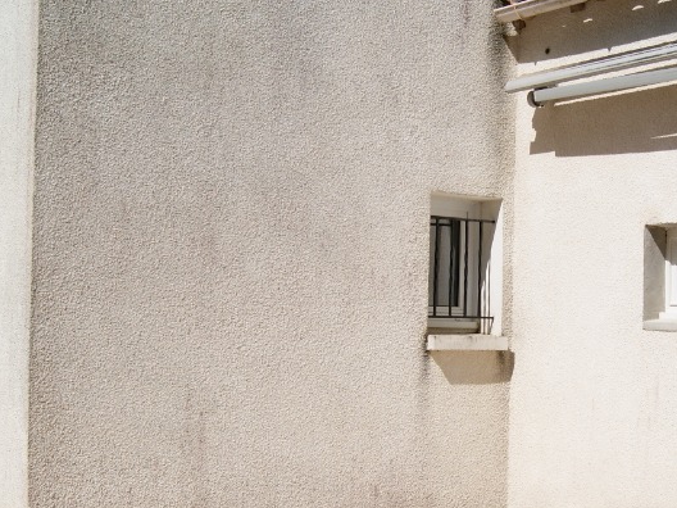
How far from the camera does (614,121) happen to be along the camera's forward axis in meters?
7.54

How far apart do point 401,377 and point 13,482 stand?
251 cm

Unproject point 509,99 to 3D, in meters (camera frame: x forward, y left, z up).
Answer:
(8.50, -1.22, 1.10)

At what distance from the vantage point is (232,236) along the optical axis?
7.42m

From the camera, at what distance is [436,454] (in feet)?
26.4

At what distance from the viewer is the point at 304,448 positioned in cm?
758

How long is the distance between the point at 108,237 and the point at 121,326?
508 millimetres

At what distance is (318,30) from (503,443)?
307cm

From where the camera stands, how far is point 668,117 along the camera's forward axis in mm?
7115

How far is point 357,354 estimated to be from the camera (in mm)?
7791

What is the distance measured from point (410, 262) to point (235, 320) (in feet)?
4.40

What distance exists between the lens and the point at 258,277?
24.6 feet

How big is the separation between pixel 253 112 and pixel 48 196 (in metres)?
1.37

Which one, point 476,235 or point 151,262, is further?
point 476,235

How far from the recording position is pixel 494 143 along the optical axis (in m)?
8.42

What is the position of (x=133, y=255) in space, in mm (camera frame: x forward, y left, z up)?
(7107, 1161, -18)

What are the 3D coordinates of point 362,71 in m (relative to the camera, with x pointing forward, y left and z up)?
(7.91, -0.16, 1.19)

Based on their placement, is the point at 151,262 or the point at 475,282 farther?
the point at 475,282

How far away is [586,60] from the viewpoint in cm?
788

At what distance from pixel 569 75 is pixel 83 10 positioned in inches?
118

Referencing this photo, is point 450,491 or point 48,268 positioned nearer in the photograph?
point 48,268
